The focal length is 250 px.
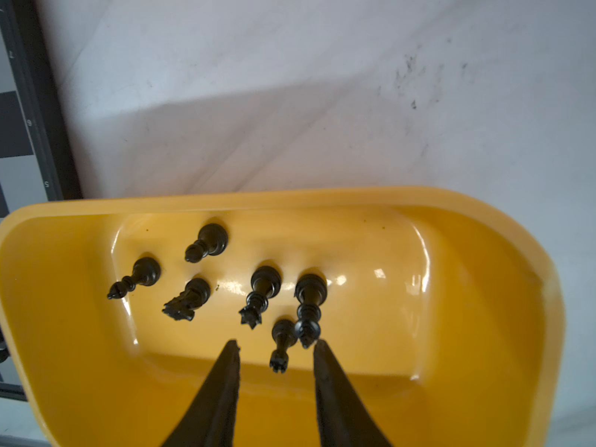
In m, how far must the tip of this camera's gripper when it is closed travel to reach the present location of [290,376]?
0.10

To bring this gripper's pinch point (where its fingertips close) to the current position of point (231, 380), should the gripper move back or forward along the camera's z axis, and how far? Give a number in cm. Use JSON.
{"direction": "back", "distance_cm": 2.0}

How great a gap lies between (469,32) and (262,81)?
10.2 centimetres

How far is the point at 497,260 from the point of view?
101mm

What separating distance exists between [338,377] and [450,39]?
0.481 feet

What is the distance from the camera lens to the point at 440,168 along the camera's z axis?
0.459ft

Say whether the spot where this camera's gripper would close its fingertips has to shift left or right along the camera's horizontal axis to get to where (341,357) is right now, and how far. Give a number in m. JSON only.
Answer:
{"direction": "right", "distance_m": 0.039}

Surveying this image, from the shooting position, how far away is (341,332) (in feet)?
0.56

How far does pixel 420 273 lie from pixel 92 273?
0.703 feet

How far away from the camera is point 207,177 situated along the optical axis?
0.15 metres

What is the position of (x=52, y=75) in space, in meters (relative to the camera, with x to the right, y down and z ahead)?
(-0.157, -0.088, 0.140)

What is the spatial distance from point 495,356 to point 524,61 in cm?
12.5

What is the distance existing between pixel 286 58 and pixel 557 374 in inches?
6.40

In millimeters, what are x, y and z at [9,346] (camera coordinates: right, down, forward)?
(-156, 63, 123)

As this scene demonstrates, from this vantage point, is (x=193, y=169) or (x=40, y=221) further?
(x=193, y=169)

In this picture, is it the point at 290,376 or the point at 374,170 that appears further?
the point at 290,376

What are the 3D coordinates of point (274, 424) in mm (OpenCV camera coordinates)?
(-17, 124, 170)

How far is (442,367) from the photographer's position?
158 millimetres

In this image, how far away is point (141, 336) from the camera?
191 mm

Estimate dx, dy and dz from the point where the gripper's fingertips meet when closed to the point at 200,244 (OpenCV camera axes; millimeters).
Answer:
(-45, -35, 43)

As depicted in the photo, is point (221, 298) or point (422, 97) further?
point (221, 298)

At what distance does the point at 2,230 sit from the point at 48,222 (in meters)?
0.02

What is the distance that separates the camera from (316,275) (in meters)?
0.16

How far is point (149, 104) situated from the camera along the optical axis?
144 millimetres

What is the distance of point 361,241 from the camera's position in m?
0.15
